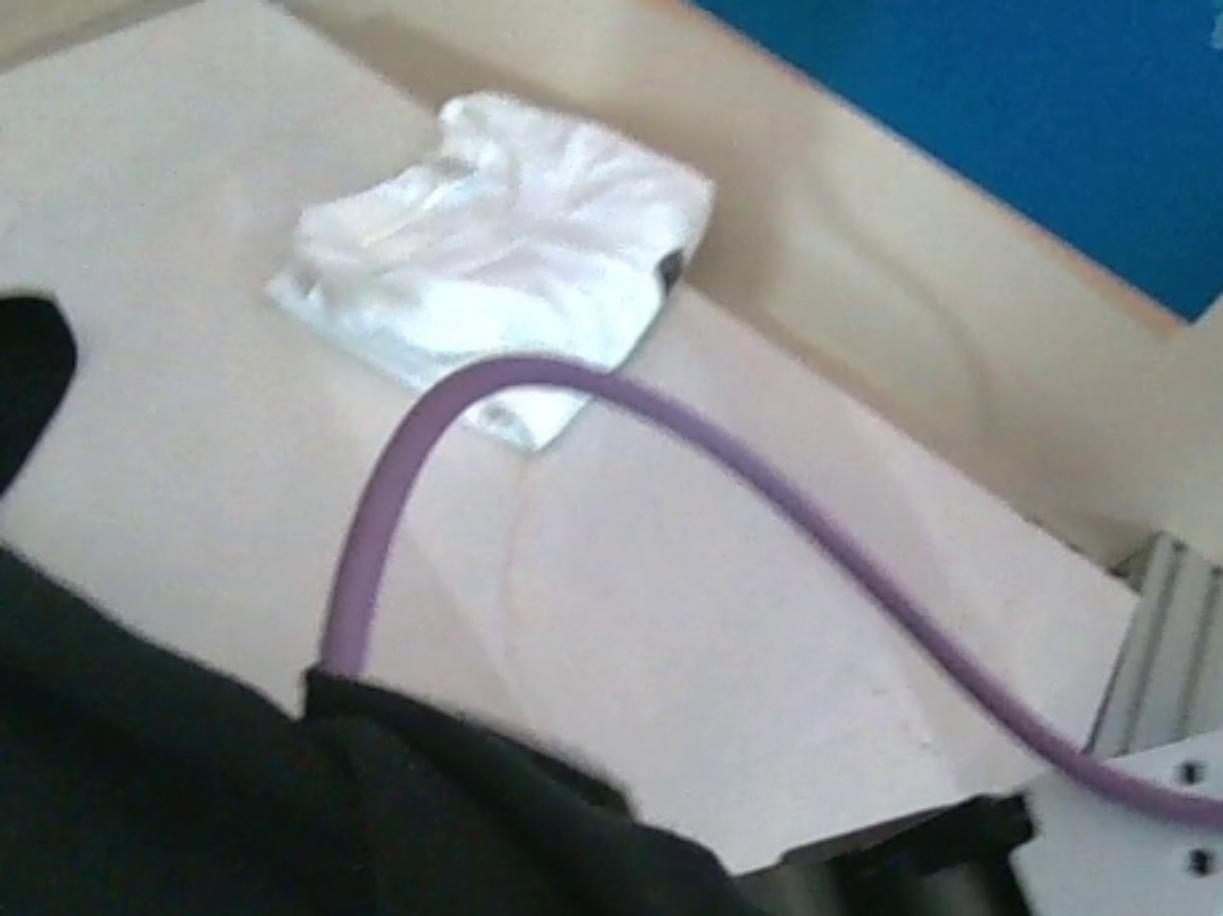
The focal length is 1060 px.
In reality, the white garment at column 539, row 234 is 15.6 centimeters wide.
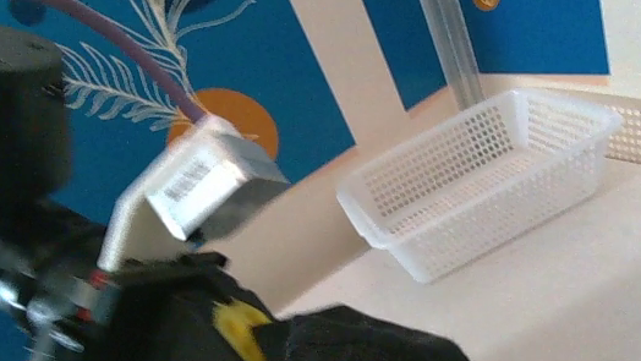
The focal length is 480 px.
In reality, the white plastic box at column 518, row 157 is 34.4 centimeters wide.
